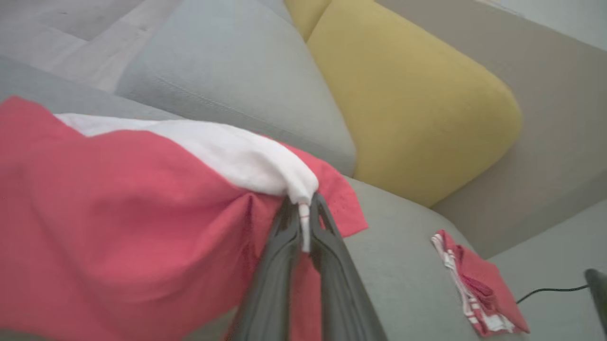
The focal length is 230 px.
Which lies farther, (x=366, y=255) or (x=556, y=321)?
(x=556, y=321)

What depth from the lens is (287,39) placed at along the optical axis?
3.042 feet

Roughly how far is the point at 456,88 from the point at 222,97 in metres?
0.519

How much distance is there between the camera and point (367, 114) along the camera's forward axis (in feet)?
2.361

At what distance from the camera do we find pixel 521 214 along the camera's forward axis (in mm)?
588

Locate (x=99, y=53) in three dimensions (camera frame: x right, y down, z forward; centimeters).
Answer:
(-75.8, -47.7, 82.3)

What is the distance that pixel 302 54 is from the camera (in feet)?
3.028

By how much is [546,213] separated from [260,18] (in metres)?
1.148

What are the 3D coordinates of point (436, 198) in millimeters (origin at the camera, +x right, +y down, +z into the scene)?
(422, 55, 727)

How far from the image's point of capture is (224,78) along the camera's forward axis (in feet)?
1.531

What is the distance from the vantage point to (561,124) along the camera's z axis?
55.3cm

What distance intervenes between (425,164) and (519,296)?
566mm

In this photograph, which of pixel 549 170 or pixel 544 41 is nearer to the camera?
pixel 549 170

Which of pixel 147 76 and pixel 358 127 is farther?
pixel 358 127

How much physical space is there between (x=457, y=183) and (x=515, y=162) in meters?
0.155

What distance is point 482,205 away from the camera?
0.667 m

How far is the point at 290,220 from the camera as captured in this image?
8.5 cm

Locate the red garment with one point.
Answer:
(119,213)
